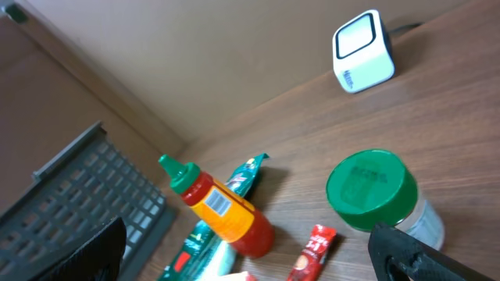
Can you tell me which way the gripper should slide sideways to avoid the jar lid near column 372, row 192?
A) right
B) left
B) left
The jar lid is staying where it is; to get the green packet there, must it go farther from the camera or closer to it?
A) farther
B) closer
B) closer
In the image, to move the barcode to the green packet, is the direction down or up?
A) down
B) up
A) down
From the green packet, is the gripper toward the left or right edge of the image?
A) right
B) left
A) right
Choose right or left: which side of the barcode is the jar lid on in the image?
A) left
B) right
B) right
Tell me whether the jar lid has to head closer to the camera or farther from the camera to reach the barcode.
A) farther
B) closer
A) farther
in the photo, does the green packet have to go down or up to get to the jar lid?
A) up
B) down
A) up
